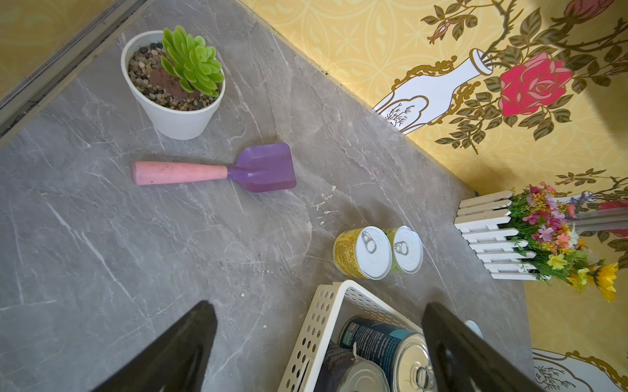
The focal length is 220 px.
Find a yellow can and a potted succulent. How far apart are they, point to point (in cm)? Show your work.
Yellow can: pixel (363, 251), depth ~ 33.1 cm
Potted succulent: pixel (171, 67), depth ~ 21.0 cm
Difference in the image plane ~ 28.9 cm
Depth difference = 33.1 - 21.0 = 12.1 cm
Distance = sqrt(difference in the image plane**2 + depth difference**2) = sqrt(28.9**2 + 12.1**2) = 31.3 cm
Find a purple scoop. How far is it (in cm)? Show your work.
Pixel: (262, 170)
Edges: (227, 172), (292, 164)
Size in pixels = sqrt((292 - 227)**2 + (172 - 164)**2) = 65 px
Actual size ~ 9.7 cm
Depth = focal length * actual size / size in pixels = 220 * 9.7 / 65 = 32.8 cm
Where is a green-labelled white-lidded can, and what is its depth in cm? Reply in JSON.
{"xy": [406, 244], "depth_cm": 38.2}
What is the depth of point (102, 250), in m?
0.23
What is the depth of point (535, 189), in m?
0.47
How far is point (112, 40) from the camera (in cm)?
28.7
